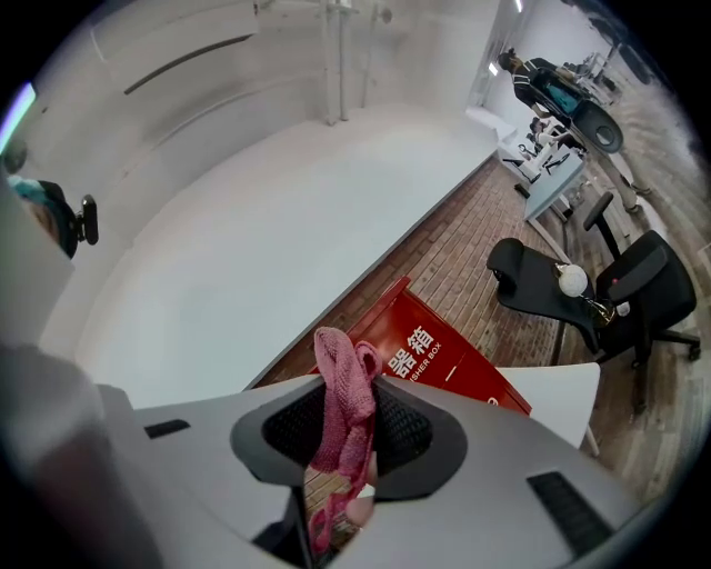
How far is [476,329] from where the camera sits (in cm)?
77.6

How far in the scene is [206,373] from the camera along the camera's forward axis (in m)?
0.526

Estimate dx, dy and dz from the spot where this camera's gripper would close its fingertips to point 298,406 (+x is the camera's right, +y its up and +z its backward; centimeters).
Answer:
(-1.8, 0.1, 4.1)

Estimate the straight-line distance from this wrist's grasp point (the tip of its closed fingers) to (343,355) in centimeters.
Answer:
1.9

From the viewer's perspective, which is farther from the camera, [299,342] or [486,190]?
[486,190]

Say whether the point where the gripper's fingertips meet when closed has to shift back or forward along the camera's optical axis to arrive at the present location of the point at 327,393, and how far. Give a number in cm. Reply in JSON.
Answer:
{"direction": "back", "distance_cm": 2.1}

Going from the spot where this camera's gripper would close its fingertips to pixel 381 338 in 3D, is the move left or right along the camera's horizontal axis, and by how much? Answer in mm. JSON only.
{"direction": "right", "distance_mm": 64}

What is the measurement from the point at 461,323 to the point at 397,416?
90.9 cm

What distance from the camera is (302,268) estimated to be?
2.313ft

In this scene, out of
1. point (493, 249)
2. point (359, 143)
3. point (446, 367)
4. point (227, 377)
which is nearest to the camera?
point (446, 367)

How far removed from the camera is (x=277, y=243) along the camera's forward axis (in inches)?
29.29

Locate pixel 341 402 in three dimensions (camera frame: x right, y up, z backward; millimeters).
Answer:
(-6, -61, -82)

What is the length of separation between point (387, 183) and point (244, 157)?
1213 mm

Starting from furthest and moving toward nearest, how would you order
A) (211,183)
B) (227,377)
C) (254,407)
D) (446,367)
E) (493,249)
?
1. (211,183)
2. (493,249)
3. (227,377)
4. (446,367)
5. (254,407)

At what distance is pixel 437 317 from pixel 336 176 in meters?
1.023

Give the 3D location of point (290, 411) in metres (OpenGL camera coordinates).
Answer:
(-0.027, -0.051, -0.061)

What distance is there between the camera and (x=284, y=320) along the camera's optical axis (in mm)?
625

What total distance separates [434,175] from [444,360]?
50.18 inches

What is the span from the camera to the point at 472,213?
3.530 feet

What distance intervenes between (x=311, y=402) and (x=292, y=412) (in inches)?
0.57

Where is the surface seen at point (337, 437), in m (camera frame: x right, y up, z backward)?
(-0.009, -0.081, -0.076)

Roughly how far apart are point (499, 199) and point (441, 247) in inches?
42.84

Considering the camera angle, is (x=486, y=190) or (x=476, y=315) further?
(x=486, y=190)

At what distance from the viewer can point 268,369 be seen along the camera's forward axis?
61.2cm

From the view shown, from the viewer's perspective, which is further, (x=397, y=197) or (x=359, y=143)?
(x=359, y=143)

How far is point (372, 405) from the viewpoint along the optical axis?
0.081m

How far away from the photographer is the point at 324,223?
793 millimetres
